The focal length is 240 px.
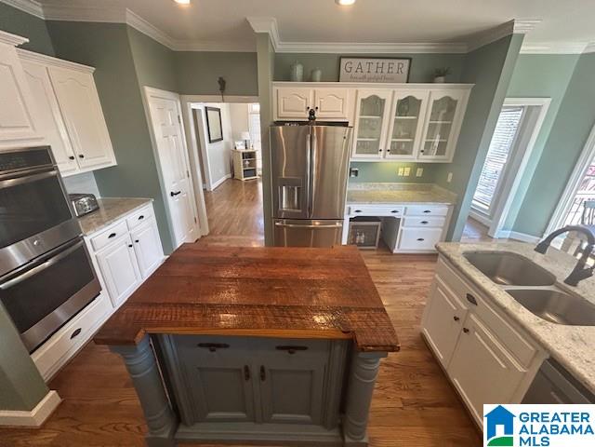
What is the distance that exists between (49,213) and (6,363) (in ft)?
2.84

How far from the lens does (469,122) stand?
2.88 metres

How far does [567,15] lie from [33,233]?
457cm

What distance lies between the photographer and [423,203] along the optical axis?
123 inches

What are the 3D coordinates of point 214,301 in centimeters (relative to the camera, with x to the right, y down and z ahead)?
(-38, 36, 108)

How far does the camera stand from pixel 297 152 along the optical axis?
2.60 metres

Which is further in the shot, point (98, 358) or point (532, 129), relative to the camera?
point (532, 129)

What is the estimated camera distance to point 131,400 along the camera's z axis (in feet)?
5.22

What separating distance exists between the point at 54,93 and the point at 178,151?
123cm

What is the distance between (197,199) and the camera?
3.76 meters

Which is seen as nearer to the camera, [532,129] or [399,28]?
[399,28]

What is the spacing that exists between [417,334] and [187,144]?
3.63 m

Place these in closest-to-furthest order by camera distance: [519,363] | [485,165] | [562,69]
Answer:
1. [519,363]
2. [562,69]
3. [485,165]

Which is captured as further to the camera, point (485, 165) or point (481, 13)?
point (485, 165)

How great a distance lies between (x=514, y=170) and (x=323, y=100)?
3.11 m

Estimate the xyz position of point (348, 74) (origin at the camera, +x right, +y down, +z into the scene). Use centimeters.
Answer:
(66, -195, 309)

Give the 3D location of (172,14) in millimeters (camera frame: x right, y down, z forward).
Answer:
(-1168, -1950, 2203)

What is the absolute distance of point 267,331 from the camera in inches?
36.7

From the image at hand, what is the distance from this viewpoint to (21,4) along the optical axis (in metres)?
1.98

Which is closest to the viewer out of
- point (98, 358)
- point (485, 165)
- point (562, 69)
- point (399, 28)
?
point (98, 358)

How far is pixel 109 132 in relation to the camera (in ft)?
8.21

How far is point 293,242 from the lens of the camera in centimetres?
304

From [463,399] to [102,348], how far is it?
2.73m
